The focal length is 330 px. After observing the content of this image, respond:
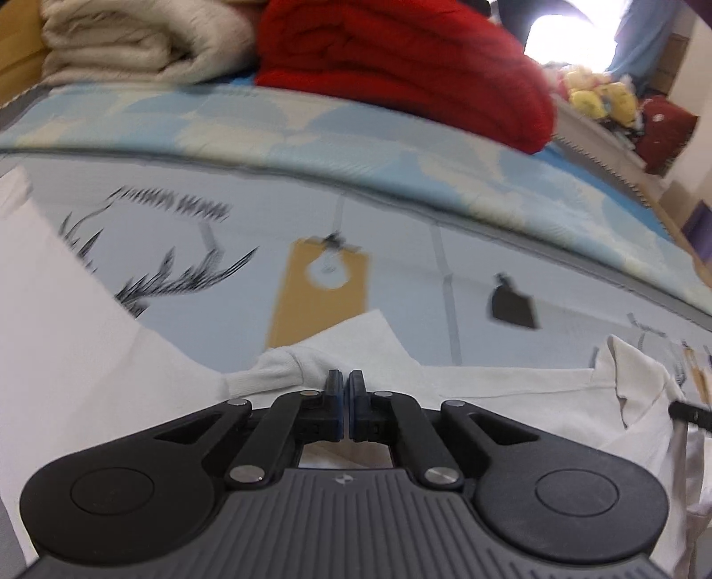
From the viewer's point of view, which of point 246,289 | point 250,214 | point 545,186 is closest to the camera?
point 246,289

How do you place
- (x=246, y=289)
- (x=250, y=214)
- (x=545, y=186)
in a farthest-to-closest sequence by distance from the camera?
(x=545, y=186) → (x=250, y=214) → (x=246, y=289)

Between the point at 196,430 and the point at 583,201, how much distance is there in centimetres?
73.4

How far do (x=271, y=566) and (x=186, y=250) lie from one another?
0.245 metres

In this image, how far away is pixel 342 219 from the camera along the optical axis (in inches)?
12.03

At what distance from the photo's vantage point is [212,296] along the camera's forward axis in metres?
0.219

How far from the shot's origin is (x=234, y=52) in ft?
1.492

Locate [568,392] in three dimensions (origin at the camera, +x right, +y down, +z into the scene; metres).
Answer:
(0.181, 0.076, 0.217)

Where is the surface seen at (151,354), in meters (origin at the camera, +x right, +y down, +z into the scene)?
(-0.122, 0.035, 0.180)

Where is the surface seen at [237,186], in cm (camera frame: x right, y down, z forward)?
(-10.8, -11.0, 30.4)

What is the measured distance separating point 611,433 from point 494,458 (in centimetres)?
23.6

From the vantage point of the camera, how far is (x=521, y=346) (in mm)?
256

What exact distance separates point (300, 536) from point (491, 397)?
0.195 m

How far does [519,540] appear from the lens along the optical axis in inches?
1.52

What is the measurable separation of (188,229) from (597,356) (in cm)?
39.3

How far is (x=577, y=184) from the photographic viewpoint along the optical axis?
0.573 m

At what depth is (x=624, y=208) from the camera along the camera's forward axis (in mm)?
666

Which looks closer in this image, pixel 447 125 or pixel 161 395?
pixel 161 395

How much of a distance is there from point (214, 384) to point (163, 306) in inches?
3.04

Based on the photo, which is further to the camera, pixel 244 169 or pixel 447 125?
pixel 447 125

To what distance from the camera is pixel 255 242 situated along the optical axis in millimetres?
261

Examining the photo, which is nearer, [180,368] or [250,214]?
[180,368]

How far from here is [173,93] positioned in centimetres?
44.9
